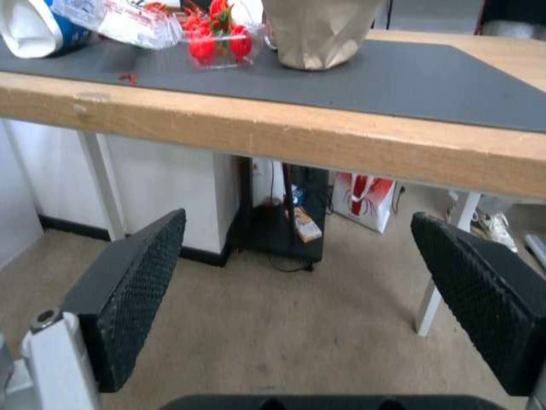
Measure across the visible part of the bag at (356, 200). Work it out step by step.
Physical size ≈ 28.9 cm
Opposite edges: (332, 196), (390, 207)
Size in pixels = √((390 − 332)² + (207 − 196)²) = 59 px
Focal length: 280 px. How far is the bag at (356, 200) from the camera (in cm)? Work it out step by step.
Distance = focal length × physical size ÷ size in pixels = 280 × 28.9 ÷ 59 = 137.2 cm
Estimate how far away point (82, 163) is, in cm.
113.2
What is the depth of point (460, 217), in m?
0.769
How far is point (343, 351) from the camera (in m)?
0.926
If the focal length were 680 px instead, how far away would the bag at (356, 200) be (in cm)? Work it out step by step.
Distance = focal length × physical size ÷ size in pixels = 680 × 28.9 ÷ 59 = 333.1 cm
